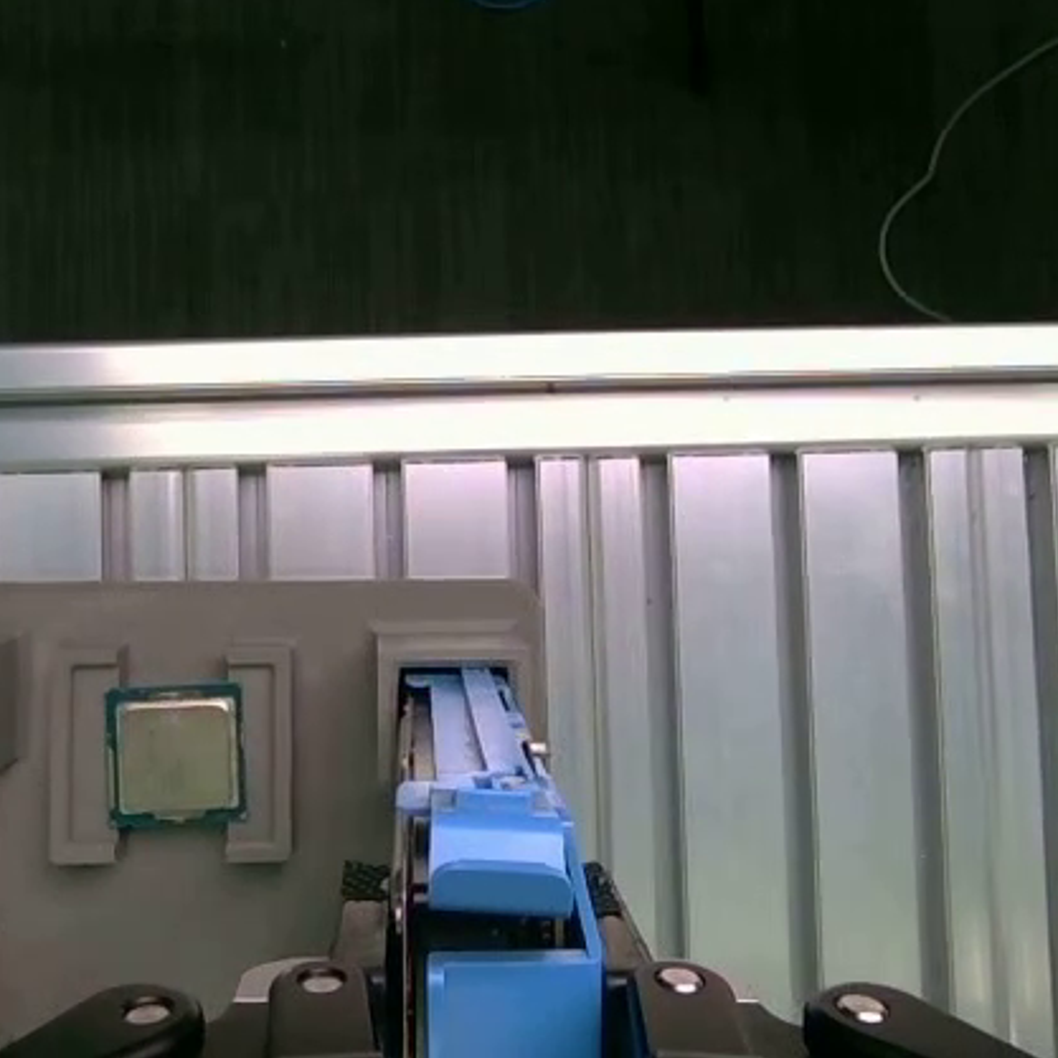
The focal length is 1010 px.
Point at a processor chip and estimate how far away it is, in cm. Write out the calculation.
Location: (173, 734)
Edges: (172, 688), (177, 822)
Apparent size = √((177 − 172)² + (822 − 688)²) = 134 px
Real size ≈ 3.6 cm
Distance = focal length × real size ÷ apparent size = 1010 × 3.6 ÷ 134 = 27.1 cm
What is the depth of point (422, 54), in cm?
113.6
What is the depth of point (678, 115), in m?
1.15
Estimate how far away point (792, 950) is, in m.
0.29
